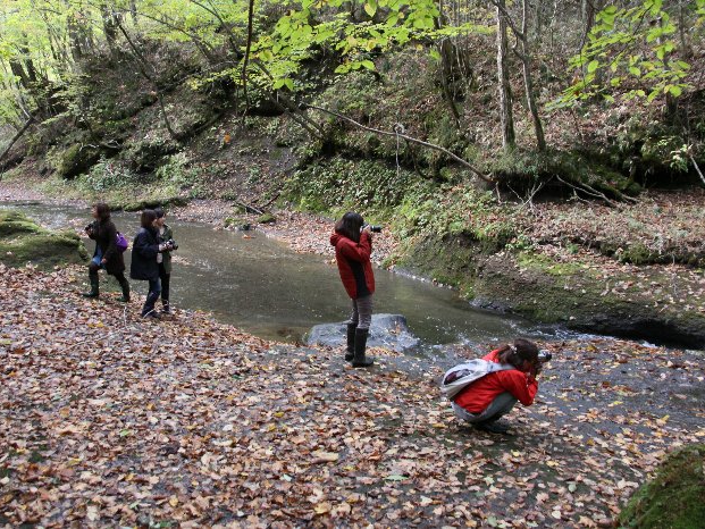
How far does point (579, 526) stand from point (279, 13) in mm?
31042

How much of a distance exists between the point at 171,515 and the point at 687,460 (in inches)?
144

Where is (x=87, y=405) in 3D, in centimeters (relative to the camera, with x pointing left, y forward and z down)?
(290, 567, 155)

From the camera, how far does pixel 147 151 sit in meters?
31.3

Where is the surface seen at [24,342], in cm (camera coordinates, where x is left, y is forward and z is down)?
(465, 730, 110)

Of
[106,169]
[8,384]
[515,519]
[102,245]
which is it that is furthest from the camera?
[106,169]

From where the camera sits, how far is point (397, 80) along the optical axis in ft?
76.6

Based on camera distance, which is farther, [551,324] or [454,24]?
[454,24]

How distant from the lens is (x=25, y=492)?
13.2 ft

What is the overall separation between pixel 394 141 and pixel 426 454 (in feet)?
55.8

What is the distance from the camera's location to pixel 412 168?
20.3m

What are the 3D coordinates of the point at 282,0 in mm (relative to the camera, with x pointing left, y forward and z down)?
(1012, 7484, -3789)

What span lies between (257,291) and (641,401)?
8.49m

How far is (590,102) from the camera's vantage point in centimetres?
1673

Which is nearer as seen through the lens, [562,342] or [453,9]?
[562,342]

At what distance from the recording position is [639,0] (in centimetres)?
1925

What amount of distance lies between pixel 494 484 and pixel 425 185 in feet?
49.3

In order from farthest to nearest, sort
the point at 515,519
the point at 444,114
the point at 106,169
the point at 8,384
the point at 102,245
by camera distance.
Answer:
the point at 106,169 > the point at 444,114 > the point at 102,245 > the point at 8,384 > the point at 515,519

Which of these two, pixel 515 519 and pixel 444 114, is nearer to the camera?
pixel 515 519

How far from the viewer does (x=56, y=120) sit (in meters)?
36.8

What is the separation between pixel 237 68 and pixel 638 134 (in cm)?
1487

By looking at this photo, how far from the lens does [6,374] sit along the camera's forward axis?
6.11 meters

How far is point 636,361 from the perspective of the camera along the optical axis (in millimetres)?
8461
